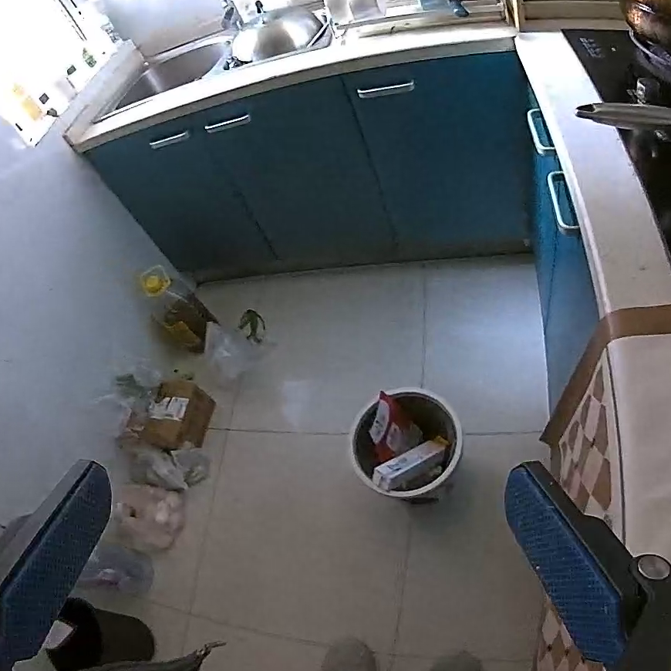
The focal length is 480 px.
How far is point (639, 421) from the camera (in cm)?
39.0
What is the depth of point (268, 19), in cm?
113.7
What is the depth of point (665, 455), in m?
0.361
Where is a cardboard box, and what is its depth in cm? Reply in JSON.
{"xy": [179, 419], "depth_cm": 128.9}
